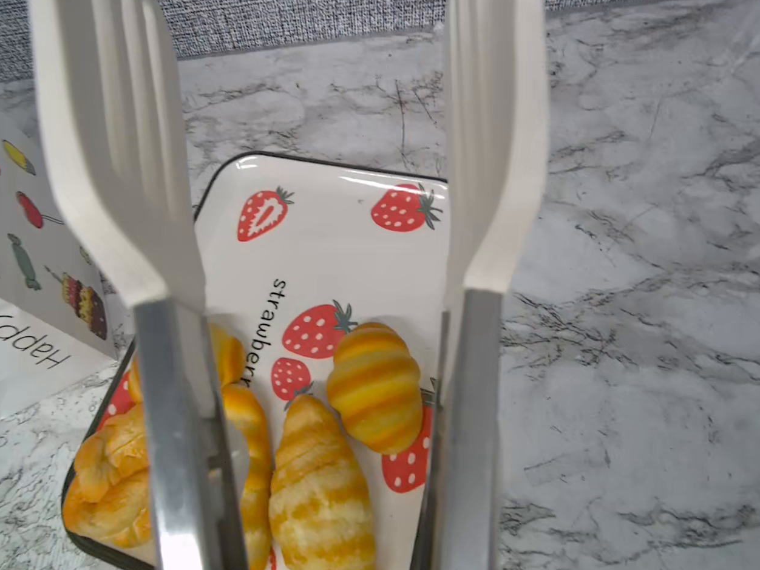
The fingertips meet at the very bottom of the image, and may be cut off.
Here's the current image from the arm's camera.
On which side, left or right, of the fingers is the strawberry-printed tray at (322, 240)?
left
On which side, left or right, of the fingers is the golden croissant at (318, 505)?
left
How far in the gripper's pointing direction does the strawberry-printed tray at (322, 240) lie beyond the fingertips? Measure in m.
0.311 m
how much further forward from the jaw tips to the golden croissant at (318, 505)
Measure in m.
0.112 m
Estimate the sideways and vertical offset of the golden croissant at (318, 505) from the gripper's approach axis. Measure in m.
0.011 m left / 0.123 m down
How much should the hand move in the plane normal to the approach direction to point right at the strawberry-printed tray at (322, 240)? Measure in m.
0.012 m left / 0.028 m down
